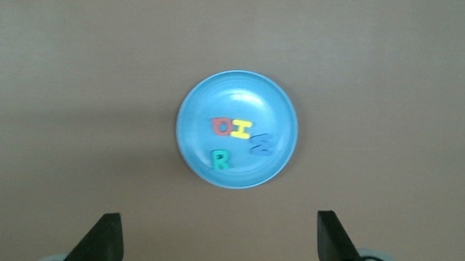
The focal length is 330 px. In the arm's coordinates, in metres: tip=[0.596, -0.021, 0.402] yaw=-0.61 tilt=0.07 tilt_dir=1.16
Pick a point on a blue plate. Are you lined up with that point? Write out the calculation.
Blue plate: pixel (237, 121)
Going straight down, the gripper lands at: (237, 120)
Gap right in the image ≈ 0.000 m
Gap up in the image ≈ -0.003 m
Image right, in the arm's axes = (cos(yaw), sin(yaw)) = (cos(-0.61), sin(-0.61)) = (0.820, -0.573)
Image up, in the arm's axes = (-sin(yaw), cos(yaw)) = (0.573, 0.820)
Move = gap right × image right + gap up × image up = 0.000 × (0.820, -0.573) + (-0.003) × (0.573, 0.820) = (-0.002, -0.002) m
Goal = tip + move = (0.596, -0.021) + (-0.002, -0.002) = (0.594, -0.023) m
Distance to move = √((-0.002)² + (-0.002)²) = 0.003 m
Lined up (within 0.02 m)? 0.003 < 0.02, so yes
